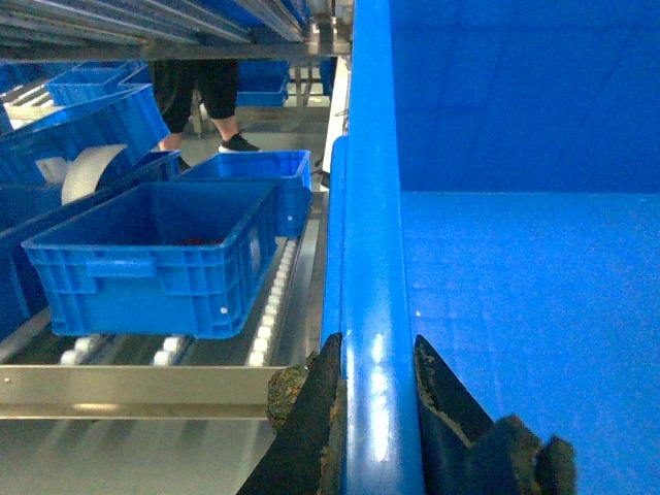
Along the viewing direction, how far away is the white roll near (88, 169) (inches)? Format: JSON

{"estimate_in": 33.7}

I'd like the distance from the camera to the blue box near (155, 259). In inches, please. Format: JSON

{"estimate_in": 23.0}

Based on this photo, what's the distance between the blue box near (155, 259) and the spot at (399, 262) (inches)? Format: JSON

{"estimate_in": 21.6}

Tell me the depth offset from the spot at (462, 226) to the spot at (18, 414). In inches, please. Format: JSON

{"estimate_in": 12.1}

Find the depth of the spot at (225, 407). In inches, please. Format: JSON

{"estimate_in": 23.0}

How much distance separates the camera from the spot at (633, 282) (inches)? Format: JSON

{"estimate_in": 10.8}

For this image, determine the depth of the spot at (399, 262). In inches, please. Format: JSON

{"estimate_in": 4.3}

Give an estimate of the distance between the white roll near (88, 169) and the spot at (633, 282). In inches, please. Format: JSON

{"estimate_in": 37.1}

